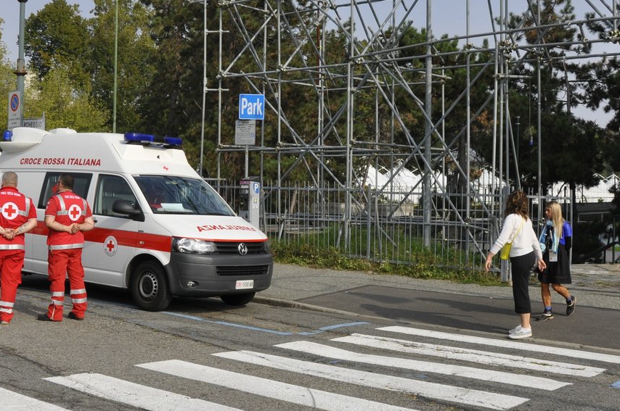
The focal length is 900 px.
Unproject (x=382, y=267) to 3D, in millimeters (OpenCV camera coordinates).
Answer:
(1323, 1120, 16561)

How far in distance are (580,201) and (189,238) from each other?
2242cm

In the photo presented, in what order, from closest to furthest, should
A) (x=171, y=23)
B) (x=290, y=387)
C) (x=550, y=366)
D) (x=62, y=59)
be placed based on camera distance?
(x=290, y=387) < (x=550, y=366) < (x=171, y=23) < (x=62, y=59)

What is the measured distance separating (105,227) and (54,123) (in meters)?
40.2

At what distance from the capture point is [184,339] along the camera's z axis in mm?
9520

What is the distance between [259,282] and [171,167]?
7.37 feet

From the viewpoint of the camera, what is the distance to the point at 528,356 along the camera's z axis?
9.34 m

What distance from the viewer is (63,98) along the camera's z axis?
51491 millimetres

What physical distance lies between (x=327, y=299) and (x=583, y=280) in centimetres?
528

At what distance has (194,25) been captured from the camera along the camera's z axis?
115 feet

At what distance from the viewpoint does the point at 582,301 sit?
521 inches

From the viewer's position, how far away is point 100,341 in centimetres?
911

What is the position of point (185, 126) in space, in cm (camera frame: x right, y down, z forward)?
(-502, -319, 3580)

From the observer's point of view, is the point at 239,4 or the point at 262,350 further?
the point at 239,4

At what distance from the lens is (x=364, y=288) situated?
14.4 m

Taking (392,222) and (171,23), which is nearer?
(392,222)

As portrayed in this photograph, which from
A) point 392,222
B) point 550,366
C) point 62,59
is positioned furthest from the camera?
point 62,59

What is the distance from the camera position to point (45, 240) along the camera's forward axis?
12.5m

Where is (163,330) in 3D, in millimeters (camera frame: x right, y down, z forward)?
(-1634, 1399, 9986)

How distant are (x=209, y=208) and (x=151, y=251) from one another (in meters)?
1.35

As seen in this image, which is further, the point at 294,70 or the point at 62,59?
the point at 62,59

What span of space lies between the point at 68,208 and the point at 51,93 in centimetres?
4352

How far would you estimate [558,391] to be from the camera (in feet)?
24.9
